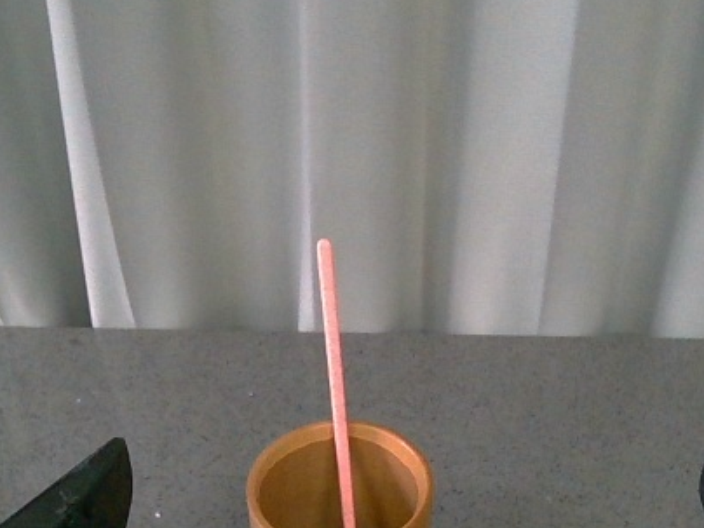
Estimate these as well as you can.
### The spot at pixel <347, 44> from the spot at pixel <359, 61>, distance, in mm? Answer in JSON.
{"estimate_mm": 16}

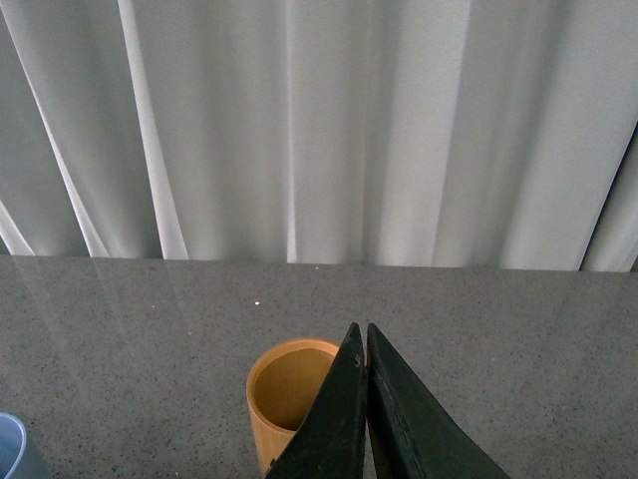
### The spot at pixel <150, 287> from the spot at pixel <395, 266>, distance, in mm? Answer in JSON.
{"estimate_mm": 370}

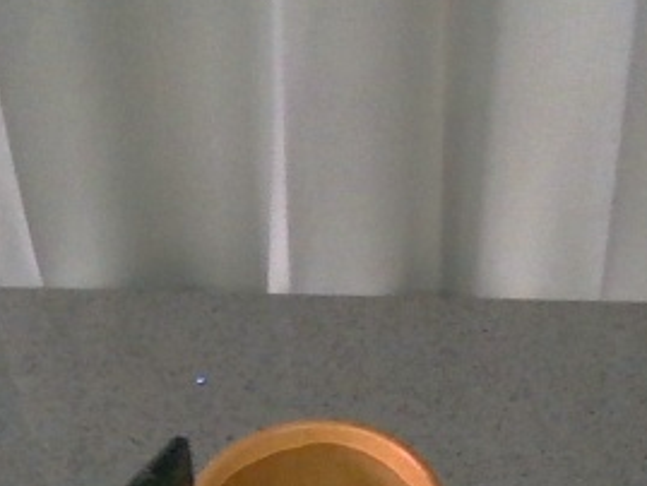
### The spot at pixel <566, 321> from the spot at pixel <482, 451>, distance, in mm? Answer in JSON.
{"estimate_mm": 144}

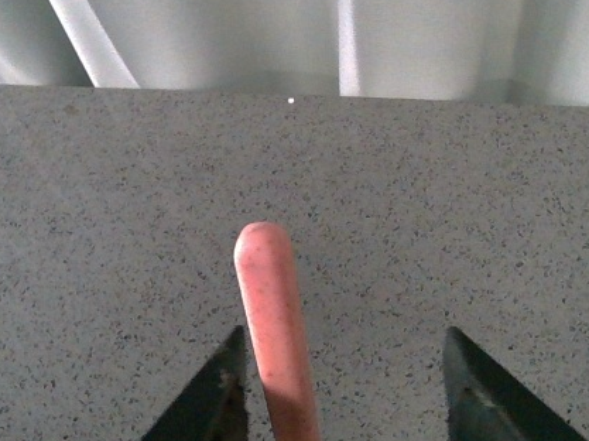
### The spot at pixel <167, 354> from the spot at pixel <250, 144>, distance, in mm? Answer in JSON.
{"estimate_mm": 153}

